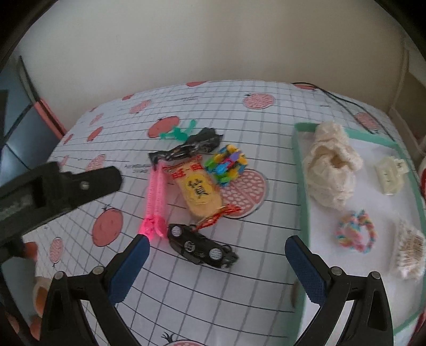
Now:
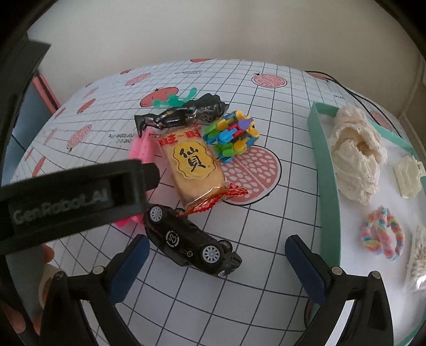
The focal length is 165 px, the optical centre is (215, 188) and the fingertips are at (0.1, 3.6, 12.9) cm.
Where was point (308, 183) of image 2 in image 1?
[290, 196]
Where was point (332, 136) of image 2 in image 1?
[308, 155]
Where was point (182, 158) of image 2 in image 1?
[190, 189]
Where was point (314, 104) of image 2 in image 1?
[295, 125]
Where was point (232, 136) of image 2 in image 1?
[227, 167]
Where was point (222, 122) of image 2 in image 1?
[218, 156]
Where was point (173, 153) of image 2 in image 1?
[184, 185]
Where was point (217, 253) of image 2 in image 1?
[219, 253]
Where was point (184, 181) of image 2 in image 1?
[194, 206]
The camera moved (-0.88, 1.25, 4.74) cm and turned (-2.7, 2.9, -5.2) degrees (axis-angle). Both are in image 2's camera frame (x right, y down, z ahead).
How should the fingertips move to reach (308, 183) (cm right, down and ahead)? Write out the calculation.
Match in image 1: (290, 196)
Lens distortion: too large to triangulate
Depth ≈ 13.4 cm
Right of the camera ≈ 8.5 cm
Down from the camera ≈ -0.4 cm
From the fingertips = (right, down, depth) − fingertips = (8.5, -0.4, 13.4) − (0.1, 3.6, 12.9) = (8.4, -4.0, 0.5) cm
Would closing now pinch that exact spot? no
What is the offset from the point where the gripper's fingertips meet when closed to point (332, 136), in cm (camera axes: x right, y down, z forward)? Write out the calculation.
Match in image 1: (308, 155)
Lens distortion: too large to triangulate
Depth ≈ 12.2 cm
Right of the camera ≈ 11.1 cm
Down from the camera ≈ -4.9 cm
From the fingertips = (right, down, depth) − fingertips = (11.1, -4.9, 12.2) − (0.1, 3.6, 12.9) = (11.0, -8.5, -0.7) cm
Would closing now pinch that exact spot? no
